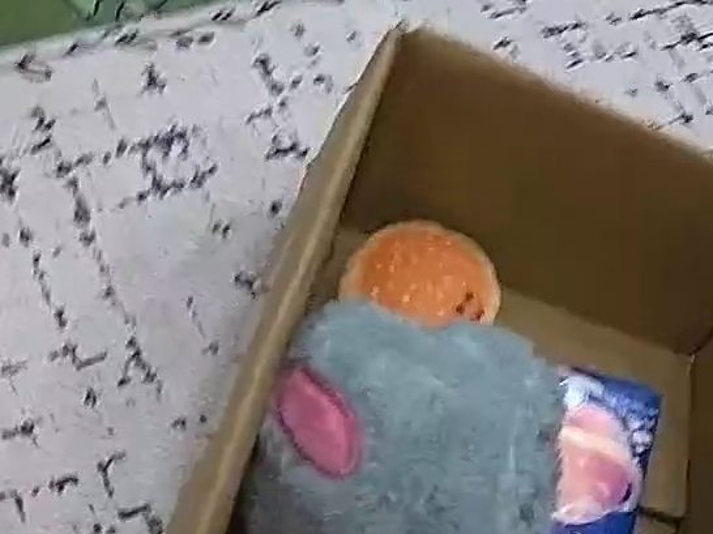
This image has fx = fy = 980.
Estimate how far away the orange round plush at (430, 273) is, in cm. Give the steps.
Real span ≈ 4.8 cm
Edge pixels: (354, 249), (503, 296)
Span in pixels = √((503 − 354)² + (296 − 249)²) = 156 px
Depth = focal length × real span / span in pixels = 980 × 4.8 / 156 = 30.2 cm
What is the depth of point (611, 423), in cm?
29.2
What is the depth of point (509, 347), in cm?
23.2
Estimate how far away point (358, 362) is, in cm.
20.9
